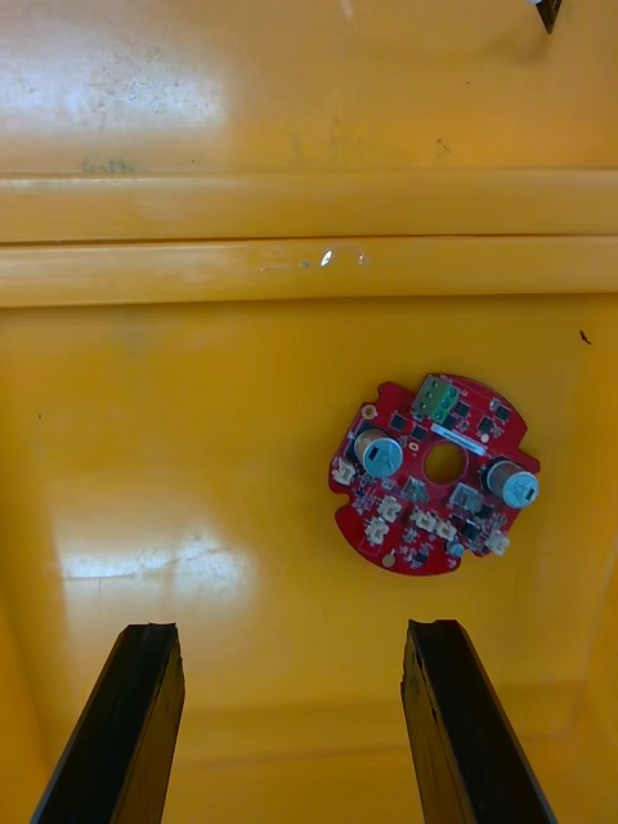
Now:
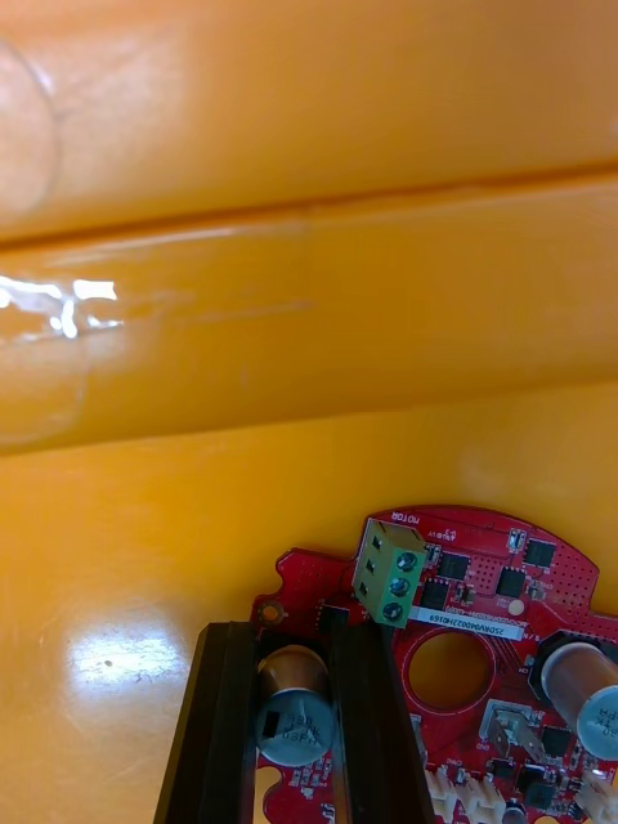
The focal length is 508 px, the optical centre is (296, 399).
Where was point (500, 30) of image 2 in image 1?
[492, 134]
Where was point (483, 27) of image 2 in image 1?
[485, 132]
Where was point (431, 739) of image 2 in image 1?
[412, 496]
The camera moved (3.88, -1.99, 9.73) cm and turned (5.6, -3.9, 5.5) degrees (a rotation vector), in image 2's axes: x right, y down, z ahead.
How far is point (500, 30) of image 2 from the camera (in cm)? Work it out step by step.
Same point in image 1: (492, 134)
Lens distortion: too large to triangulate
Depth ≈ 8.8 cm
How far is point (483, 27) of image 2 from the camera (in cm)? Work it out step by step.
Same point in image 1: (485, 132)
Lens distortion: small
Without the rotation = (485, 132) rotated by (-5.6, 3.9, -5.5) degrees = (492, 169)
Parallax in y = 169 − 27 = 142 px
Pixels from centre = 169 − 399 = -230 px
Depth = (focal length × move down − pixels from centre × move ahead) / parallax = (508 × (-1.99) − (-230) × 9.73) / 142 = (-1010.92 − (-2237.9)) / 142 = 1226.98 / 142 = 8.6 cm
